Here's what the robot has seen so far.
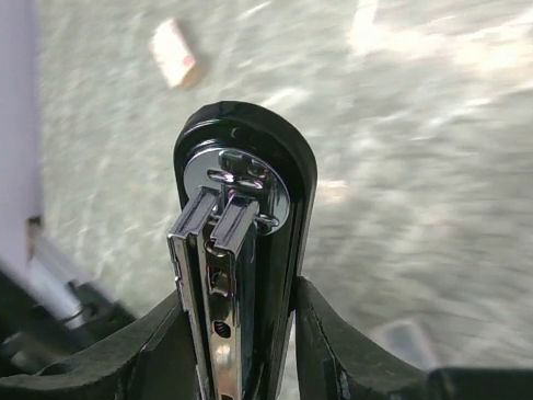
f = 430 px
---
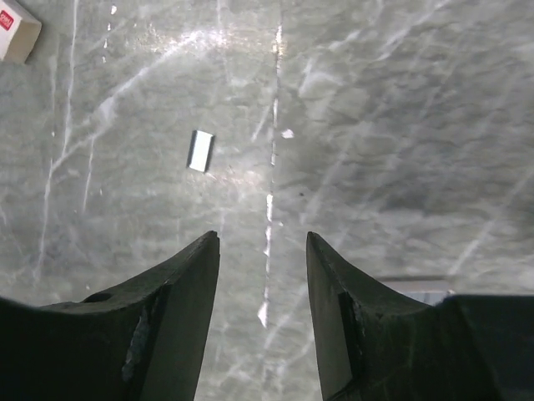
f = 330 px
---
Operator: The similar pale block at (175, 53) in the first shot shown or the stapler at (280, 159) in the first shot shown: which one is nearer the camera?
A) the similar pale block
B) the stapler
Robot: B)
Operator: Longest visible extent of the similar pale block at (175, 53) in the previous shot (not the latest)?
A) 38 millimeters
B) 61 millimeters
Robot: B)
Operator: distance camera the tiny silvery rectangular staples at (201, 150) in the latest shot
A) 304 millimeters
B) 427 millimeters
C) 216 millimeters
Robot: C)
